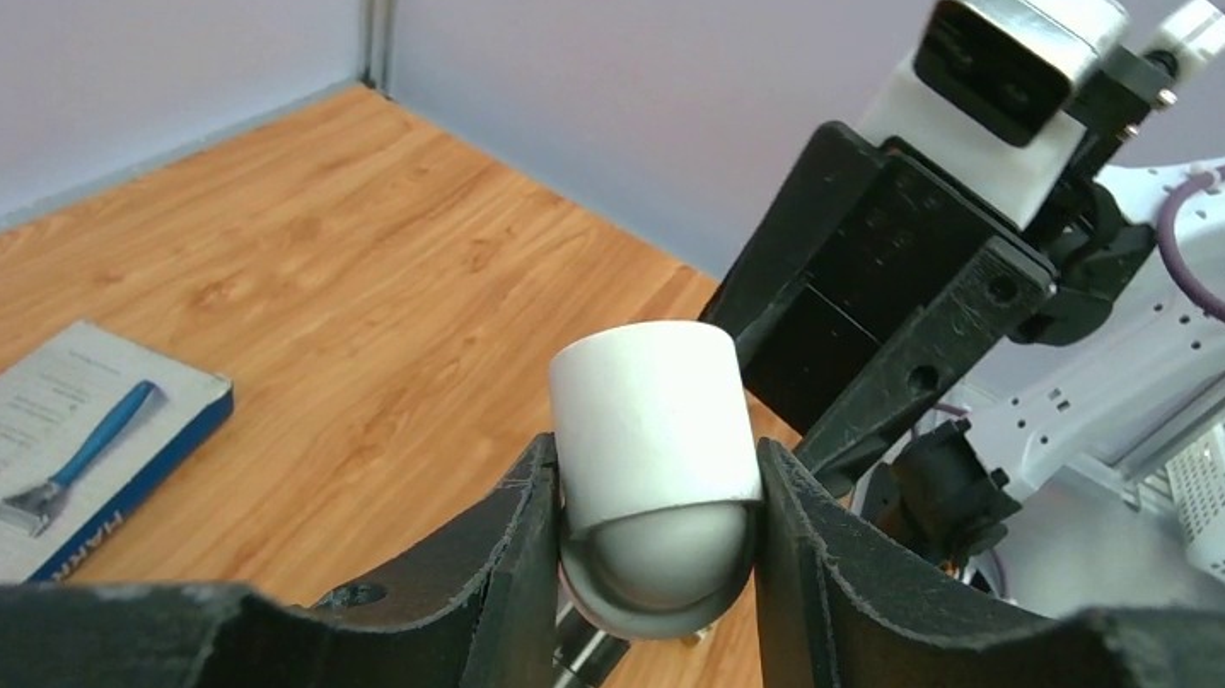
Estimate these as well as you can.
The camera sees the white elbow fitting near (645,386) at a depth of 11.6 centimeters.
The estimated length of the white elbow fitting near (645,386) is 5.3 centimeters.
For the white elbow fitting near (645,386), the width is 3.2 centimeters.
